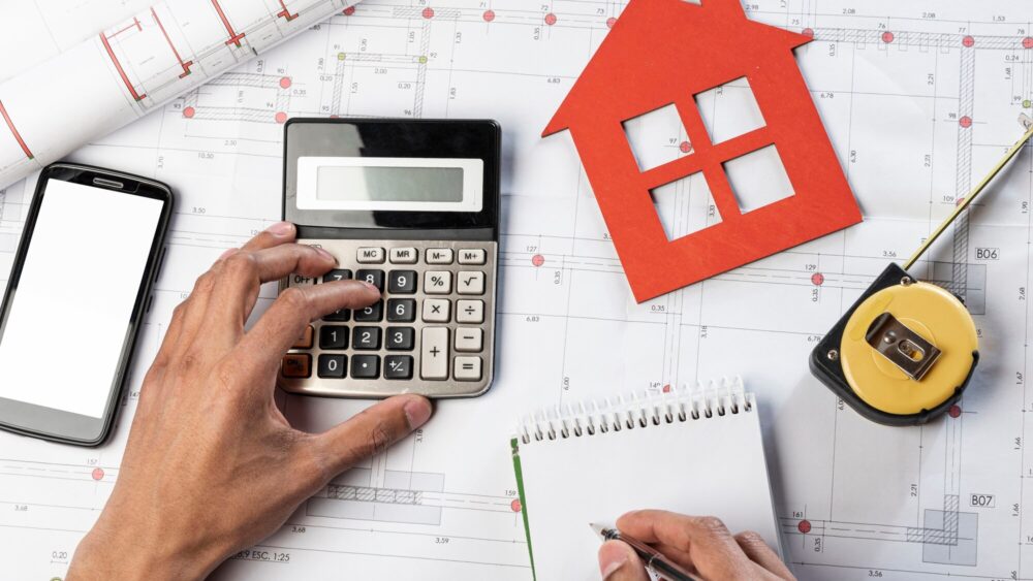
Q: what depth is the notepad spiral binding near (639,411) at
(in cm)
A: 53.9 cm
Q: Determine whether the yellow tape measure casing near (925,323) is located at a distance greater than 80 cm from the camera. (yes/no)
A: No
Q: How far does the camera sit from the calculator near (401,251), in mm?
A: 555 mm
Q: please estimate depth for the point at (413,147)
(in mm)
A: 560 mm
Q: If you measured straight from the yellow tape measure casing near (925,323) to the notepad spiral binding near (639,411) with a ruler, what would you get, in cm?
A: 13.5 cm
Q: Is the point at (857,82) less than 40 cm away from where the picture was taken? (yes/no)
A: No
